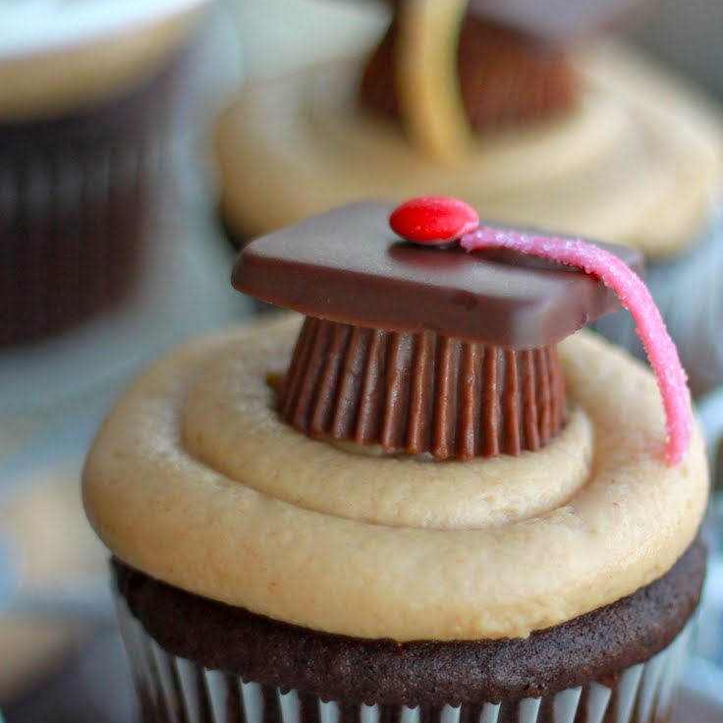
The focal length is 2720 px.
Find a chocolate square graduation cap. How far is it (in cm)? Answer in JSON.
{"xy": [418, 335], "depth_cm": 28.5}
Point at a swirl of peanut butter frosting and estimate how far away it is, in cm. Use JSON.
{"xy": [390, 511], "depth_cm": 28.3}
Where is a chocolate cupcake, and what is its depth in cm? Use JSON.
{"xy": [400, 569], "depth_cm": 27.6}
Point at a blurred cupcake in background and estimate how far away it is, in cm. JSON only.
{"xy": [503, 113], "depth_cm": 37.0}
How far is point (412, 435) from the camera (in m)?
0.287
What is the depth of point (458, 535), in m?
0.281
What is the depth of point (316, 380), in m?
0.291
